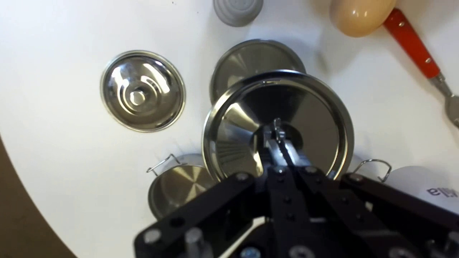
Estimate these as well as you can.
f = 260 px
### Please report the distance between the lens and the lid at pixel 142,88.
around 281 mm

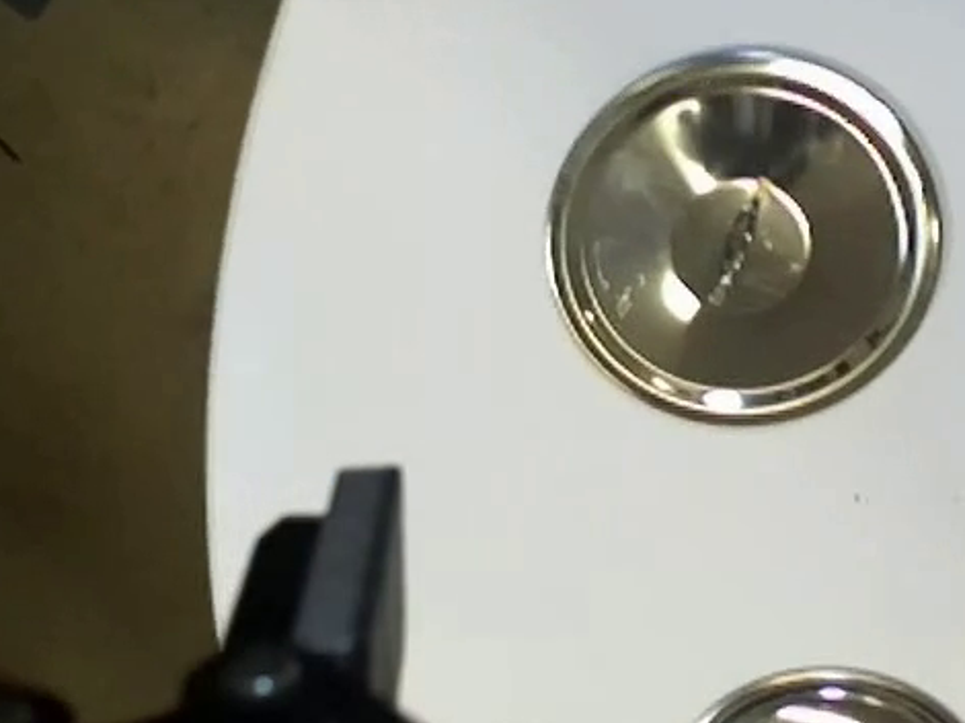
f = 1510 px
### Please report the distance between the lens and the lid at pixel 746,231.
around 387 mm

